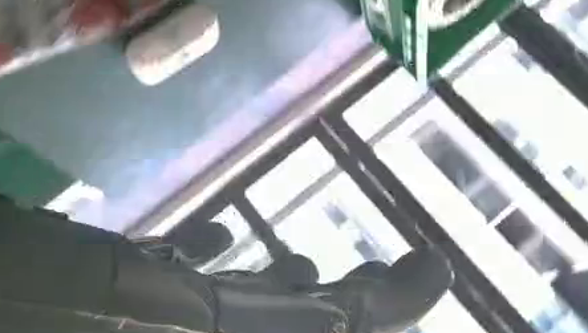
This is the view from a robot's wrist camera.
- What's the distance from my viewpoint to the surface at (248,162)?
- Close to 2.79 m.
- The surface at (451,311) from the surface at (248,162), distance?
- It comes to 1.13 m.
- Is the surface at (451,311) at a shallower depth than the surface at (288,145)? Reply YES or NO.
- YES
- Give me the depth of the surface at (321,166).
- It's about 2.75 m away.
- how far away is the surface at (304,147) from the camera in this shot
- Roughly 2.79 m.
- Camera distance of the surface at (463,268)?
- Approximately 2.45 m.
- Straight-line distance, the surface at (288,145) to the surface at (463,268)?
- About 0.98 m, straight-line.
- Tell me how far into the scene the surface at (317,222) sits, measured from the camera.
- Roughly 2.67 m.
